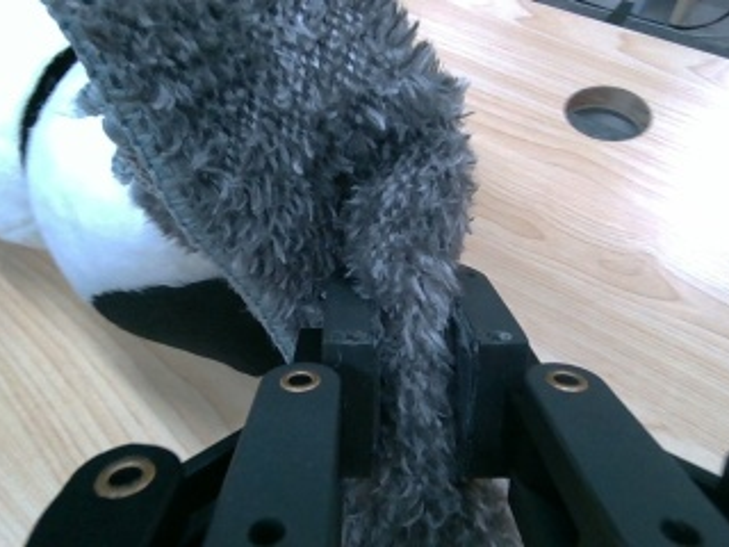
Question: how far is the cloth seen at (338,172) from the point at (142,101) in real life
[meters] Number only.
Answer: 0.036

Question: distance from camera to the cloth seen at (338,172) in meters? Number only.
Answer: 0.092

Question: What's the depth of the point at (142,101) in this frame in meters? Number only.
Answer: 0.086

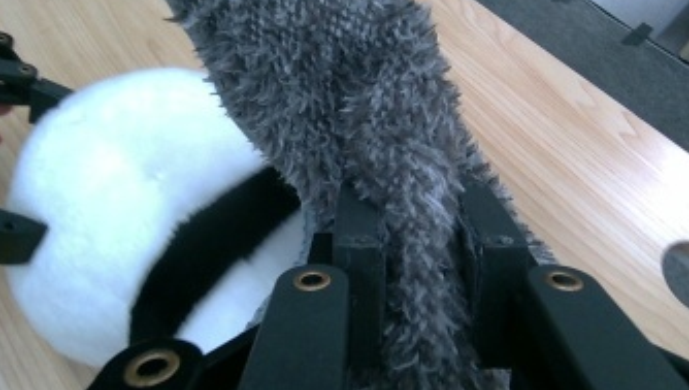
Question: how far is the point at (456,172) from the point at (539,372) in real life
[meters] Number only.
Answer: 0.042

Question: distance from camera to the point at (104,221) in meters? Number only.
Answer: 0.166

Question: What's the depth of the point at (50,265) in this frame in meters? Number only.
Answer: 0.172

